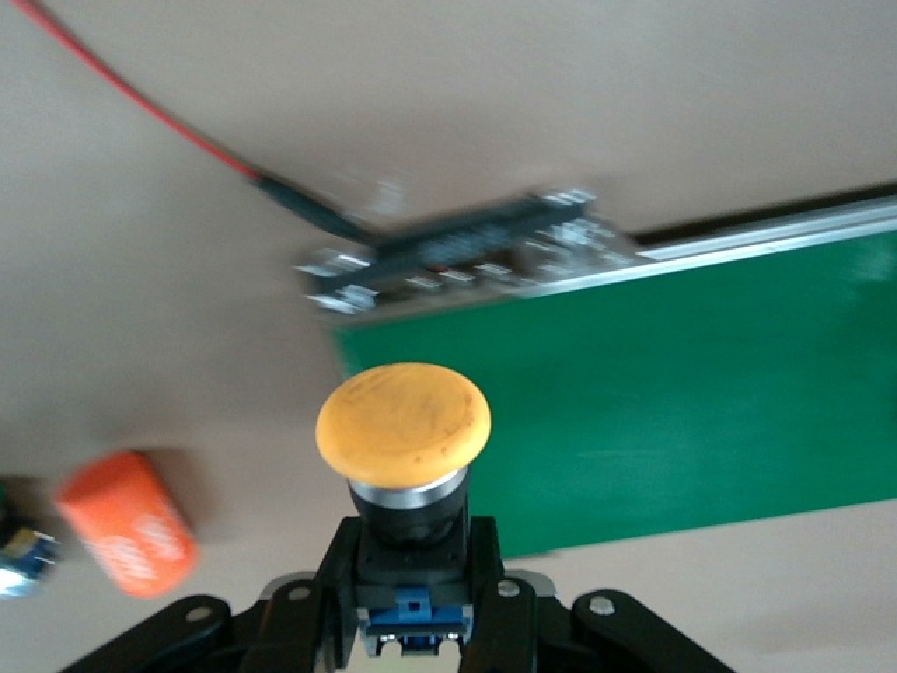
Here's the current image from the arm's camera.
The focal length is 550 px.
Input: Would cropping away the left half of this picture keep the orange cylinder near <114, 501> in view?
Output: no
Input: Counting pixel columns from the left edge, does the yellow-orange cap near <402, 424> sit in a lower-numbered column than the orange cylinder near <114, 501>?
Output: no
